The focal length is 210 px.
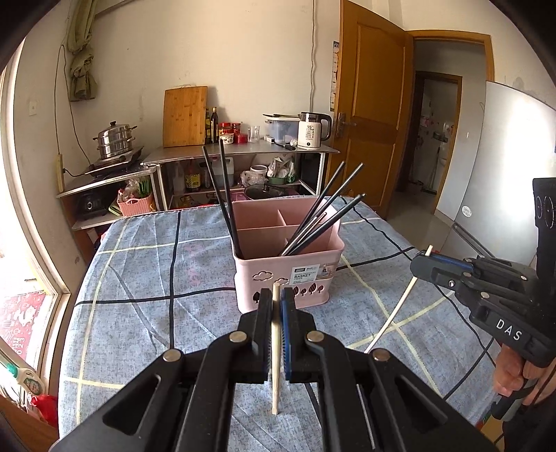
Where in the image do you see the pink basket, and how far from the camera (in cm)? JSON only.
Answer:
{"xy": [288, 275], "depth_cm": 27.4}

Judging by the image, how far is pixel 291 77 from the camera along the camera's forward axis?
1.278 meters

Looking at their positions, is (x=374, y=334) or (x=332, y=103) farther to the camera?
(x=332, y=103)

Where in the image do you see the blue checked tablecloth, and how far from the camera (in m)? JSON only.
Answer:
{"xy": [146, 278], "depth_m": 0.332}

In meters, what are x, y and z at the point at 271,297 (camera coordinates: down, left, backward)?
(0.031, 0.002, -0.112)

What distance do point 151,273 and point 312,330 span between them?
0.357m

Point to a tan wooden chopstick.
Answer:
[275, 351]

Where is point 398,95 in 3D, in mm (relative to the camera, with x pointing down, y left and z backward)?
(-1155, -994, -1212)

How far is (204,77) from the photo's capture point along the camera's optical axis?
111.2cm

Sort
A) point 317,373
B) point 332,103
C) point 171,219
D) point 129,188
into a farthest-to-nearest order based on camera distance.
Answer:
point 332,103 > point 129,188 > point 171,219 > point 317,373

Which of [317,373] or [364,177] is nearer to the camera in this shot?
[317,373]

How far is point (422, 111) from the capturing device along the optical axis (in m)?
2.322

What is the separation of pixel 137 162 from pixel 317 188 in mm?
1200

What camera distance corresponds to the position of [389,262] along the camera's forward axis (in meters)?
0.409

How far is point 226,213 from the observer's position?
240 millimetres

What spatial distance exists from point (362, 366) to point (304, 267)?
0.208m

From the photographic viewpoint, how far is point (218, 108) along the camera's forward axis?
127.8 cm

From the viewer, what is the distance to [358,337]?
0.271 metres

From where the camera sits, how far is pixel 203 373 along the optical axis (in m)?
0.058

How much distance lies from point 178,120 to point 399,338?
1581 millimetres
